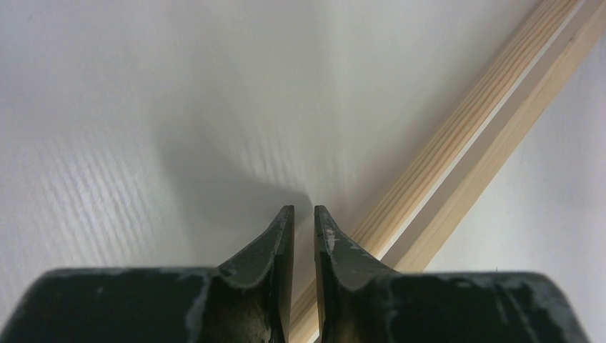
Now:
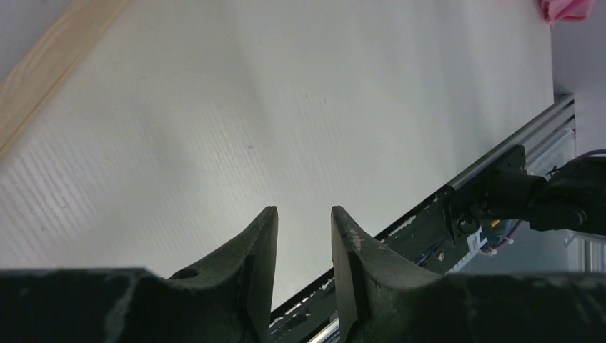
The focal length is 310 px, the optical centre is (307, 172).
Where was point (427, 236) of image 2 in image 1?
out of view
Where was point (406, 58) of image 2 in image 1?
out of view
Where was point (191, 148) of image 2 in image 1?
out of view
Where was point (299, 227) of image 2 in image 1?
out of view
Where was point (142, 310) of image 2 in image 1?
on the gripper
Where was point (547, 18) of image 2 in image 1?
out of view
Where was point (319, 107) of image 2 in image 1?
out of view
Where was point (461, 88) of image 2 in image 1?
out of view
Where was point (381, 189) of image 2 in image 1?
out of view
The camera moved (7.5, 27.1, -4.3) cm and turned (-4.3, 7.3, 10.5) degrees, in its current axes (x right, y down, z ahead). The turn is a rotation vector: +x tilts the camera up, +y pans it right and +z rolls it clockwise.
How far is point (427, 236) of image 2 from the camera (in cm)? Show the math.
Same point in image 1: out of view, so can't triangulate
Depth: about 39.8 cm
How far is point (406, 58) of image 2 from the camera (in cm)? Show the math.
Same point in image 1: out of view, so can't triangulate
Depth: about 33.8 cm
